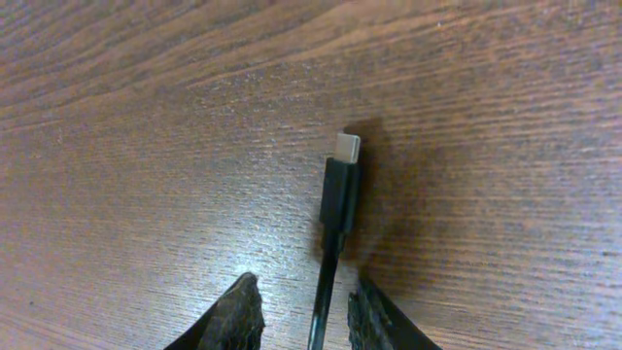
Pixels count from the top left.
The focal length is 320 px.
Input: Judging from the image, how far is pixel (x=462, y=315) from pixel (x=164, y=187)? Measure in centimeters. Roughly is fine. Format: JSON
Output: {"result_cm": 12}
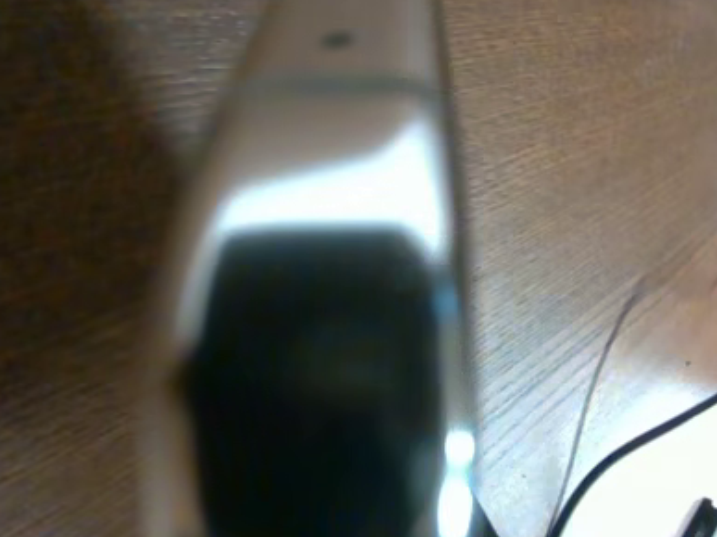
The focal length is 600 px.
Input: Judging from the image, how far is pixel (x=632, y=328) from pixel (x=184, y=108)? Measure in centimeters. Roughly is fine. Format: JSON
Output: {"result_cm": 25}
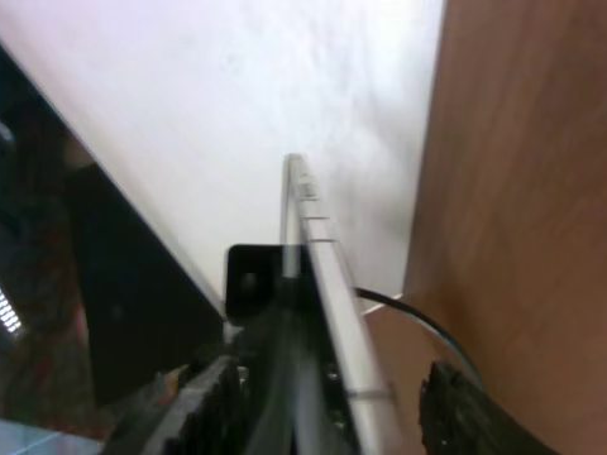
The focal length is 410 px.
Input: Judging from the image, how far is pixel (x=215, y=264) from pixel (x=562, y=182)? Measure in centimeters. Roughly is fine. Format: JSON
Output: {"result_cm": 45}
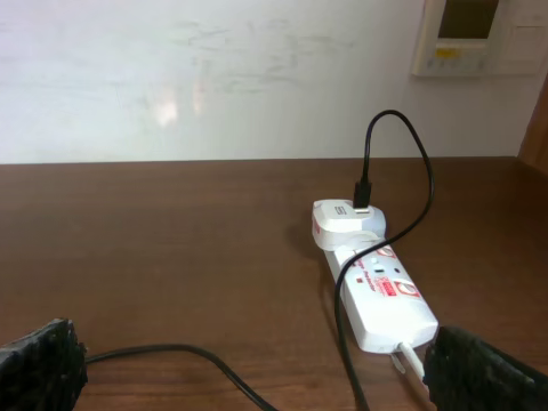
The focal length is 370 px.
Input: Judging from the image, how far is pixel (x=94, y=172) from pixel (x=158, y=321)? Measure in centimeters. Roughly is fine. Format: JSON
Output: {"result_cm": 34}
